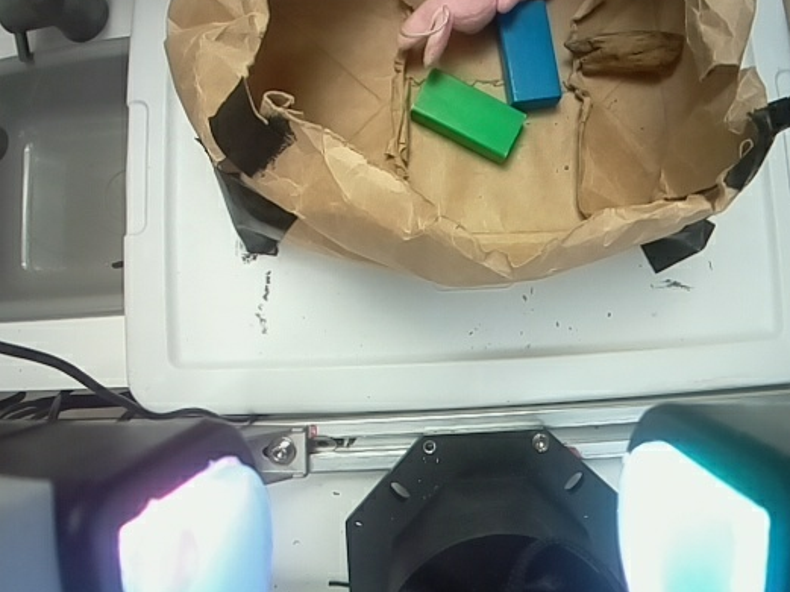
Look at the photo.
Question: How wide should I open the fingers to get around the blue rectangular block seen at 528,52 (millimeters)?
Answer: About 31 mm across.

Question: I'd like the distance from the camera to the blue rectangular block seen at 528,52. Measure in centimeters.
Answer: Around 28.5 cm.

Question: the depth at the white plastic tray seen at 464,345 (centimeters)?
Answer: Close to 28.7 cm.

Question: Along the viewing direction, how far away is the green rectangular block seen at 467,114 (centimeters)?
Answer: About 28.4 cm.

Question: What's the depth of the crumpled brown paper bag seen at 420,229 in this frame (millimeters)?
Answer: Its depth is about 167 mm.

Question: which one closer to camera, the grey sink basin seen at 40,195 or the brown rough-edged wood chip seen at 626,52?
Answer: The brown rough-edged wood chip is closest.

